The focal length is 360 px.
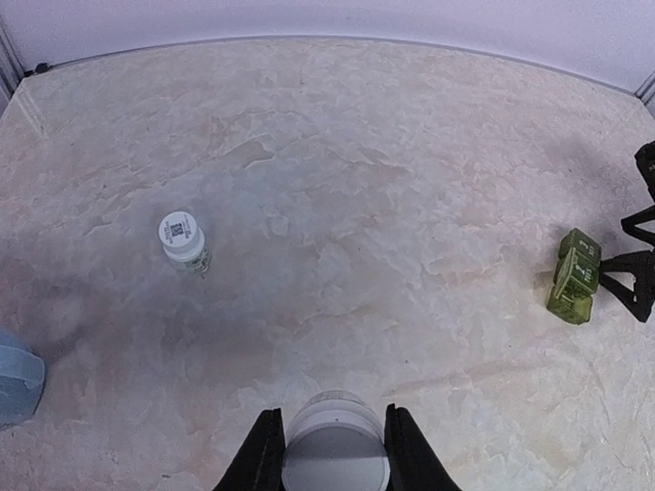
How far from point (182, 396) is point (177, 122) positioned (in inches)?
9.78

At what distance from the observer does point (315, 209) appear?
0.290 metres

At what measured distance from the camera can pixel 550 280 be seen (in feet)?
0.949

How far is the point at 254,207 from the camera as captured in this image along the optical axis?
285 mm

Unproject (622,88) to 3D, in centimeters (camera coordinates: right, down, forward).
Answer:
(62.8, -33.6, 53.9)

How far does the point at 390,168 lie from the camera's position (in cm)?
31.9

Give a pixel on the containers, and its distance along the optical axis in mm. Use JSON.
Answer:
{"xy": [575, 274], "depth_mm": 258}

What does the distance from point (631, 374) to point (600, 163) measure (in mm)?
279

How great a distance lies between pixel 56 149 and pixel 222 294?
0.806 feet

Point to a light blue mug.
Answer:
(14, 374)

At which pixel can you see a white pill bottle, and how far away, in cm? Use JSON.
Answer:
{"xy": [335, 445], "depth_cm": 8.2}

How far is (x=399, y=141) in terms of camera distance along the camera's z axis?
13.24 inches

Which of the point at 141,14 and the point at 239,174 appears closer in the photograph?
the point at 239,174

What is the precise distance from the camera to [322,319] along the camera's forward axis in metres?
0.251

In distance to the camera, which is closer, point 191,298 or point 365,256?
point 191,298

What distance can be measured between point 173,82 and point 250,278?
0.246 metres

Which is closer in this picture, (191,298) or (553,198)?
(191,298)

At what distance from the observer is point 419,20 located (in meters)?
0.430

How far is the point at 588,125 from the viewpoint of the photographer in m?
0.418

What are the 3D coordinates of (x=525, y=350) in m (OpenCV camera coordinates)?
(0.161, 0.085, 0.257)
